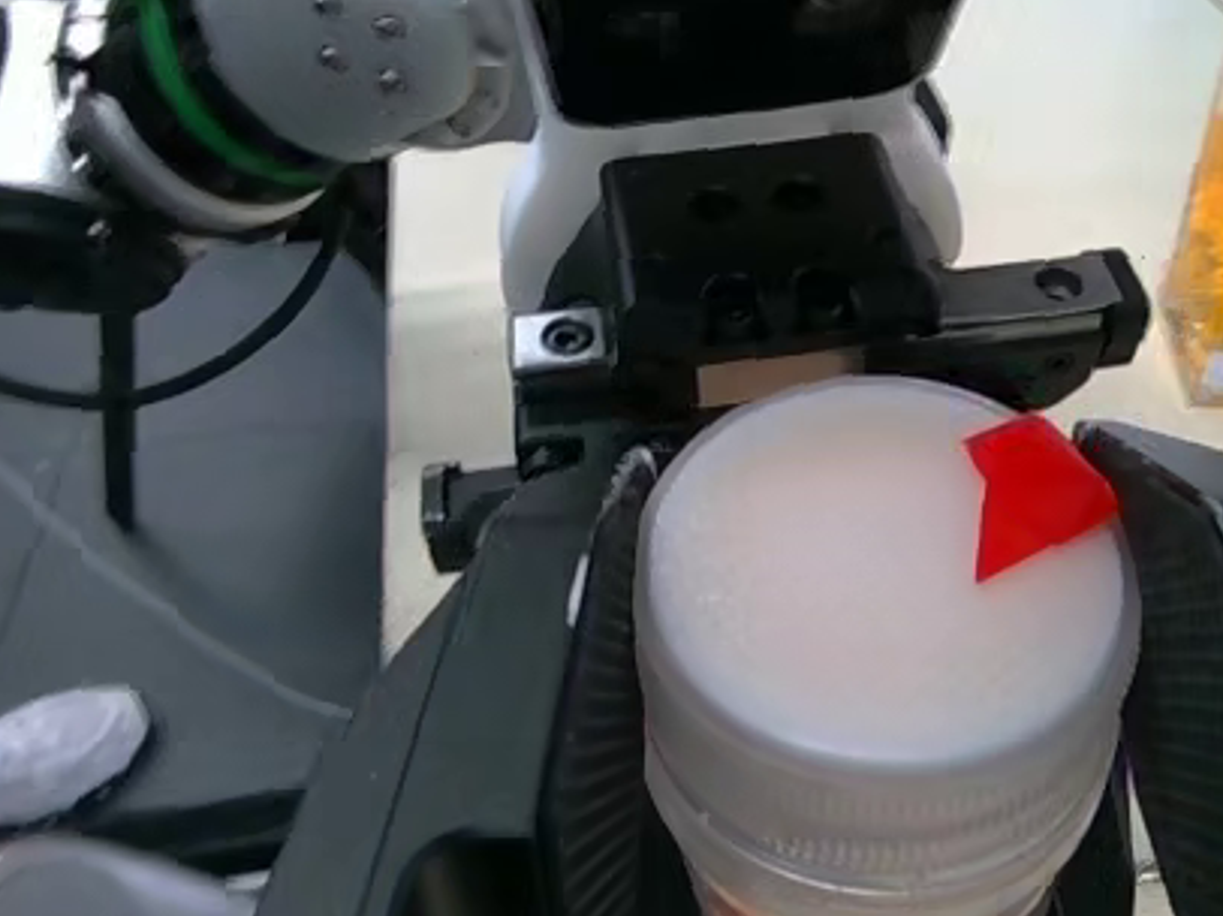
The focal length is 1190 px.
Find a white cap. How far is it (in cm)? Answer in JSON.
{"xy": [887, 727], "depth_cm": 7.7}
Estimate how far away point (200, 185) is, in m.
0.263
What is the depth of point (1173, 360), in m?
0.390
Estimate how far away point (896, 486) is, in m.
0.091
